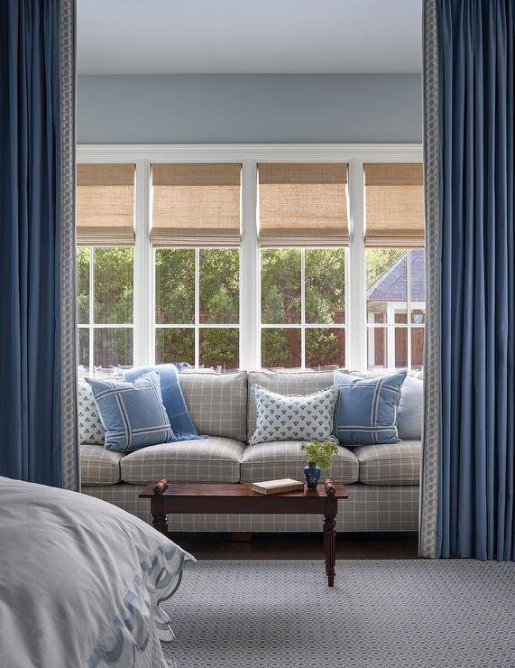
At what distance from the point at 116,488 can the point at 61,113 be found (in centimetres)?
208

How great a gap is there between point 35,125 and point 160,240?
1.46m

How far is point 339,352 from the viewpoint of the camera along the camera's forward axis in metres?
4.49

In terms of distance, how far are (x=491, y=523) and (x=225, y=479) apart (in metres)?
1.44

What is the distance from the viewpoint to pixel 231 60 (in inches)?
167

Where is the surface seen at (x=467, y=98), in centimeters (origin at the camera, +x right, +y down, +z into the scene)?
(112, -125, 318)

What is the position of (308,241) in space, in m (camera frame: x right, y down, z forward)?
(0.38, -0.69, 4.42)

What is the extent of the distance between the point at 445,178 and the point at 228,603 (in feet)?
7.76

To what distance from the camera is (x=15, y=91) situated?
10.1 ft

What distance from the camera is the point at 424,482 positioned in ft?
10.4

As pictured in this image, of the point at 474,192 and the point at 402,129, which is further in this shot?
the point at 402,129

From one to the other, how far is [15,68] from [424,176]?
2.22 m

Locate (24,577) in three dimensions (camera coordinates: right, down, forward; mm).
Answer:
(-421, 439, 1078)

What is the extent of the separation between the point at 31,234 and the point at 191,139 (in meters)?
1.77

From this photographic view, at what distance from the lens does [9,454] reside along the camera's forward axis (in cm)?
303

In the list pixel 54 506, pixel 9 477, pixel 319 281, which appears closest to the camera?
pixel 54 506

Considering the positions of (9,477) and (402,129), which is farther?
(402,129)

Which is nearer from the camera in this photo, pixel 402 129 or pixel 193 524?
pixel 193 524

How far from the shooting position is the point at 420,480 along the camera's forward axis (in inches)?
126

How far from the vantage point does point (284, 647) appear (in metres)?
2.23

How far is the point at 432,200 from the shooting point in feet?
10.4

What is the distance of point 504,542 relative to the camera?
3.11 meters

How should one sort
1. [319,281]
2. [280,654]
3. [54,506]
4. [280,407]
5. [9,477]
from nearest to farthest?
[54,506], [280,654], [9,477], [280,407], [319,281]
